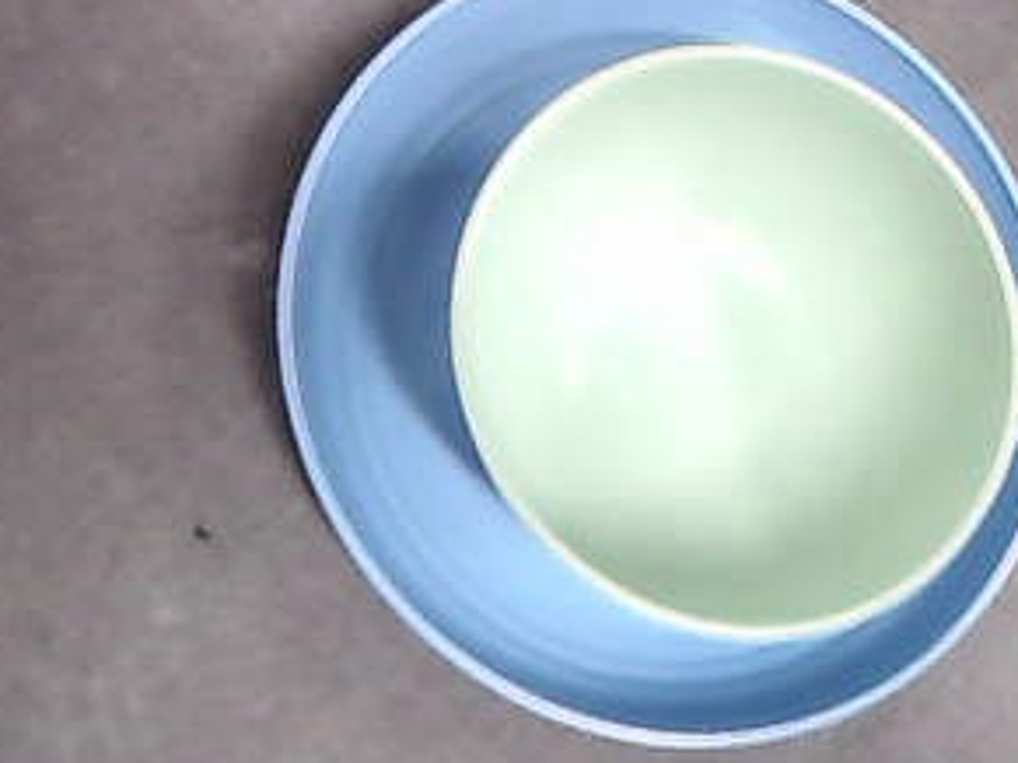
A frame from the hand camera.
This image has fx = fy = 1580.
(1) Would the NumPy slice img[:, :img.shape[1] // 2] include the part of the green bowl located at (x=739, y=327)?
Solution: No.
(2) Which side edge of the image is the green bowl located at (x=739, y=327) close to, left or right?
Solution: Right.
